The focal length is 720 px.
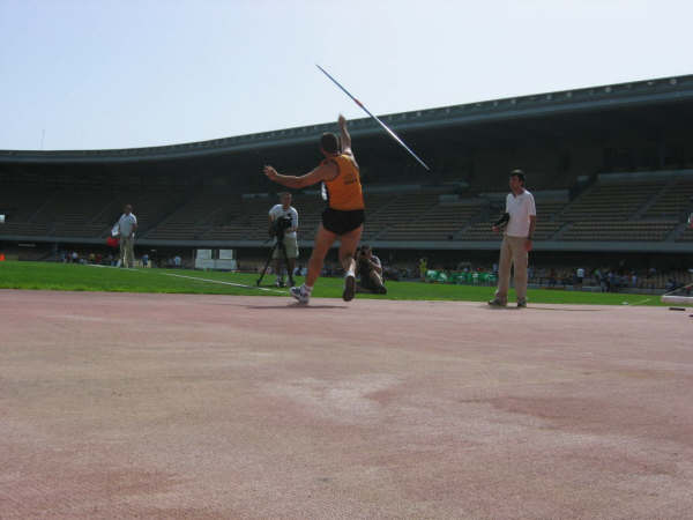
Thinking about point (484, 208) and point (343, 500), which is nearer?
point (343, 500)

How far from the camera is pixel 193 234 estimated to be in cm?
5025

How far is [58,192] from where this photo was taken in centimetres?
6094

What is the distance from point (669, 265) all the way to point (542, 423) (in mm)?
33017

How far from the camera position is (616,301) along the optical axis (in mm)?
15695

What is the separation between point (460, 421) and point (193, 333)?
99.3 inches

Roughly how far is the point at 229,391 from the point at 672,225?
31.8m

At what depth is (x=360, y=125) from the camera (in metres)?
41.0

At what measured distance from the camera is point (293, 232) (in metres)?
13.3

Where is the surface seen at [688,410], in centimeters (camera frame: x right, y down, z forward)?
(127, 56, 269)

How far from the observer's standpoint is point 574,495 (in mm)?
1665

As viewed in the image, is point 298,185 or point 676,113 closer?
point 298,185

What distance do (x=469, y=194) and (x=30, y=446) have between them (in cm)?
4125

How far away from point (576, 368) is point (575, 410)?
3.63ft

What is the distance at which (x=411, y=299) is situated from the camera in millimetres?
11117

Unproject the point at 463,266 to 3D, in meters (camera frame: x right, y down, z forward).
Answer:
(6.27, 0.34, 38.66)

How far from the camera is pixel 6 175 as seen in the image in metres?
61.3

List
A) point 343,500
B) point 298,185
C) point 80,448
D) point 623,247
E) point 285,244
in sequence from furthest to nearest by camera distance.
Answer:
point 623,247
point 285,244
point 298,185
point 80,448
point 343,500

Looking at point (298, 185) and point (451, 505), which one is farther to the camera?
point (298, 185)

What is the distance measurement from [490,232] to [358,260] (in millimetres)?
24116

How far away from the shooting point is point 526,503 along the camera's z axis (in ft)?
5.25

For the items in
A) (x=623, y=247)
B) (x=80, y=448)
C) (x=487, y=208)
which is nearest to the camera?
(x=80, y=448)

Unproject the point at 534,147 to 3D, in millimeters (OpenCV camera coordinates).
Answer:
(10831, -6499, 41688)
